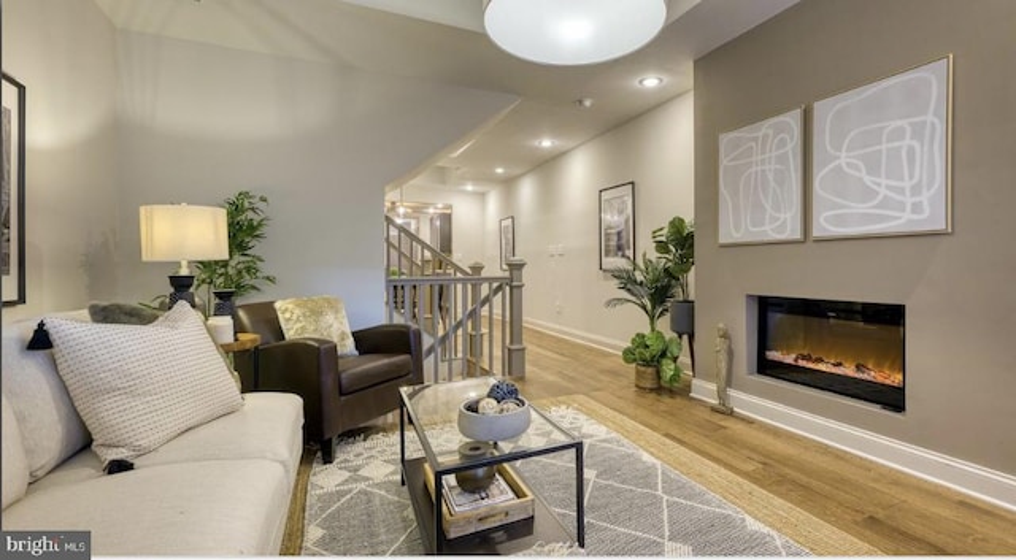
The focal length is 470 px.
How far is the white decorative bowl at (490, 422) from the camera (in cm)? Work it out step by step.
Edge pixels: (457, 417), (530, 425)
True size: about 22.7 cm
Apparent size = sqrt((530 - 457)^2 + (425 - 417)^2) = 73 px
Distance = focal length * true size / apparent size = 470 * 22.7 / 73 = 146.2 cm
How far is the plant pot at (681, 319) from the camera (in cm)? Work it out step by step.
Edge pixels: (681, 299), (681, 334)
True size: about 25.7 cm
Apparent size = 334 - 299 = 35 px
Distance = focal length * true size / apparent size = 470 * 25.7 / 35 = 345.1 cm
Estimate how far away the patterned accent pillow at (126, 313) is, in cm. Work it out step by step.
Edge pixels: (87, 310), (163, 313)
True size: about 25.5 cm
Apparent size = sqrt((163 - 87)^2 + (313 - 310)^2) = 76 px
Distance = focal length * true size / apparent size = 470 * 25.5 / 76 = 157.7 cm
